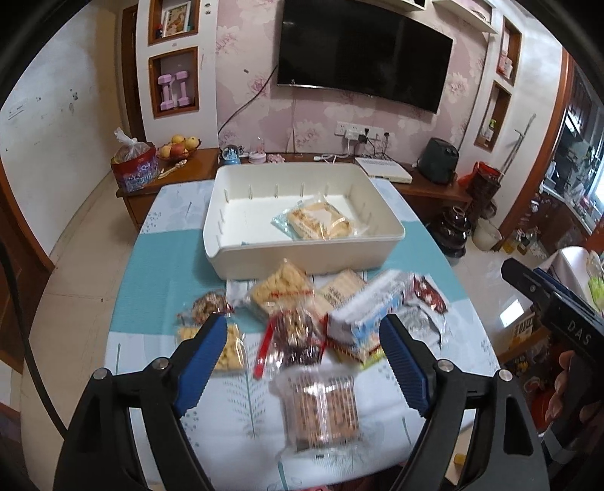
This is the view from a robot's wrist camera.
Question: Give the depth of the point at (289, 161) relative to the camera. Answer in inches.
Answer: 51.0 inches.

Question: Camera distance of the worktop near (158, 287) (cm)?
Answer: 35.3 centimetres.

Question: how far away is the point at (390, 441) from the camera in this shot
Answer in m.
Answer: 0.225 metres.

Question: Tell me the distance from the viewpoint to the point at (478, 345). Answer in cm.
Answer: 31.5 centimetres.

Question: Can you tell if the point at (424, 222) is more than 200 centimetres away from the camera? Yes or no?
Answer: No.

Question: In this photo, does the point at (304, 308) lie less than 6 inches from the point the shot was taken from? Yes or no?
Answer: No.

